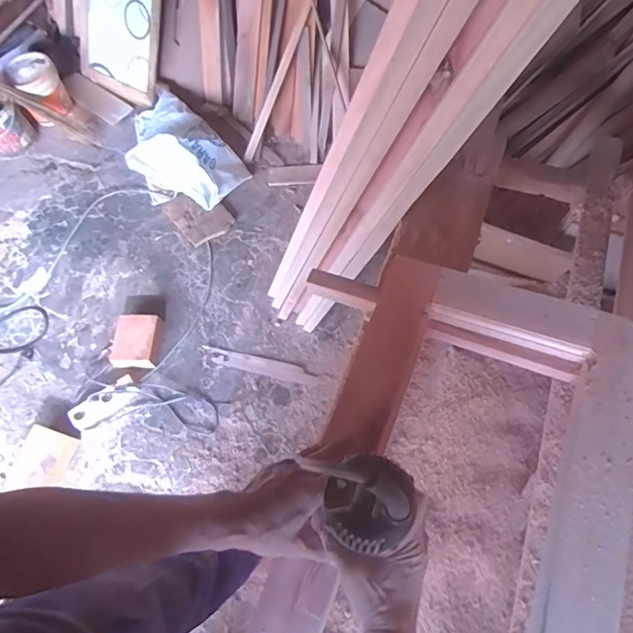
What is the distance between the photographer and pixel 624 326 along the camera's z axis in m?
0.614

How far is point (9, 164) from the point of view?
6.135 feet

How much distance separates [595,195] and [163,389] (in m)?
1.225

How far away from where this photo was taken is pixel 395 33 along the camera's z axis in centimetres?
61.3

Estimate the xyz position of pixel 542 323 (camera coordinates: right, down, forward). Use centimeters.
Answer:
(30.1, 1.0, 62.6)

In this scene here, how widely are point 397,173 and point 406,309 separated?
0.828 feet

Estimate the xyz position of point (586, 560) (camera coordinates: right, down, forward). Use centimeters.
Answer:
(28.7, 26.0, 50.0)

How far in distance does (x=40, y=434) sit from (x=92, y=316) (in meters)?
0.396

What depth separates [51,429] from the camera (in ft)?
4.579

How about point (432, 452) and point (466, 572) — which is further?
point (432, 452)

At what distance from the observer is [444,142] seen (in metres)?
0.675

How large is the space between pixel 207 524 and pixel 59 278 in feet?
4.732

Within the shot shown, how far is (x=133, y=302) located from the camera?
5.226 feet

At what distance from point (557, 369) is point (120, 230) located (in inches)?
60.29

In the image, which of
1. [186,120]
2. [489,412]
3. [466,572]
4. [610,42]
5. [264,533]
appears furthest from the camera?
[186,120]

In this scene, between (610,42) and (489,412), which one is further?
(610,42)

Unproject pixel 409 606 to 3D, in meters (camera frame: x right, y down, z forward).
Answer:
(0.086, 0.268, 0.434)

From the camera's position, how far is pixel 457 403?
1216mm

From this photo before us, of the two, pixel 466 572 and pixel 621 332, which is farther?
pixel 466 572

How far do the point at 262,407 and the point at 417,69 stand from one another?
1041 mm

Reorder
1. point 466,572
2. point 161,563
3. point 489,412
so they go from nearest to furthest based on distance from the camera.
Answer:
1. point 161,563
2. point 466,572
3. point 489,412

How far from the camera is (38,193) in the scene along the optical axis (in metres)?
1.805

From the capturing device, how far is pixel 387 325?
64.7 centimetres
